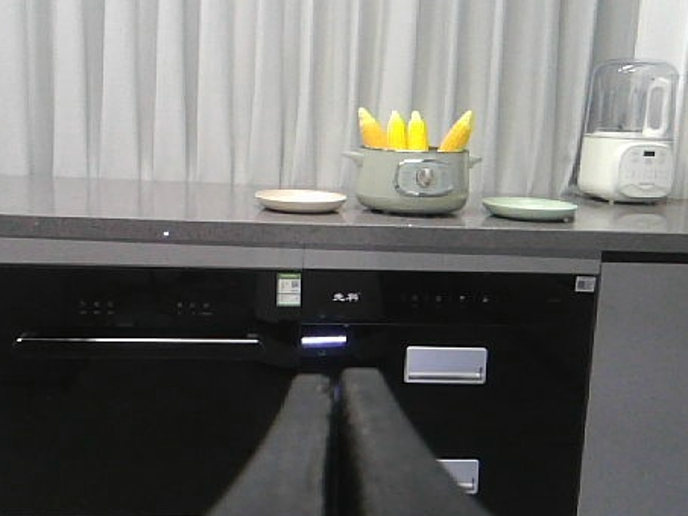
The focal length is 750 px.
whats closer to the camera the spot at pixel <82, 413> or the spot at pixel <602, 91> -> spot at pixel <82, 413>
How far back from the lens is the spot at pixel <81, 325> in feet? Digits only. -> 4.6
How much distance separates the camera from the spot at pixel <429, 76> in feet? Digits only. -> 6.6
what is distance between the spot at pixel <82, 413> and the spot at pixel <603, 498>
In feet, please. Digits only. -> 3.5
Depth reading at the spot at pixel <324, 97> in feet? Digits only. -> 6.5
